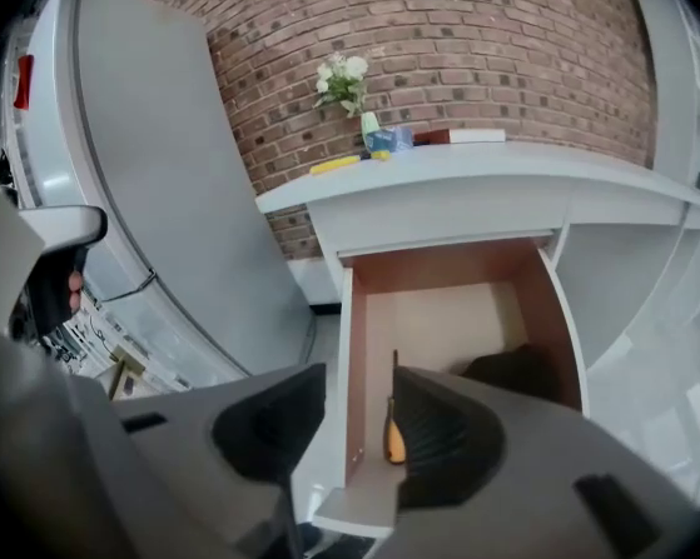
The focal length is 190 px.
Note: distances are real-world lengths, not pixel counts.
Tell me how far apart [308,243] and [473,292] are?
0.711 meters

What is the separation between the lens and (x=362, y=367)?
27.1 centimetres

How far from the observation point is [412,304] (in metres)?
0.320

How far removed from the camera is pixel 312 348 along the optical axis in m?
0.916

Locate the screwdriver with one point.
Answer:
[393, 429]

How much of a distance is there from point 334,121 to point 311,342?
94.2 cm

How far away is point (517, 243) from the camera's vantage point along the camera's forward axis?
190mm

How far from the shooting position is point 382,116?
500 mm

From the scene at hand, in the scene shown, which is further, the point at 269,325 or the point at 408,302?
the point at 269,325

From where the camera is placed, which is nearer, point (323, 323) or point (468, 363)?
point (468, 363)

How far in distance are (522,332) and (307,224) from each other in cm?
79.2

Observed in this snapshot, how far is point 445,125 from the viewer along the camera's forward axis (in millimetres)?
481

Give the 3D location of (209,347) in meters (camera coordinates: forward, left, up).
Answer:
(0.410, 0.357, -0.171)

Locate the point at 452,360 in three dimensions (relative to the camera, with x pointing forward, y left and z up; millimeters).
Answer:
(259, -159, -129)

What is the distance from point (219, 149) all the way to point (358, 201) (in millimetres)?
620

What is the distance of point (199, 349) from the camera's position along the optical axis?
0.381 meters

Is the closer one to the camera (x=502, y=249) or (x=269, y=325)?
(x=502, y=249)

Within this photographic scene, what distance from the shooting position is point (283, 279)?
0.808 meters
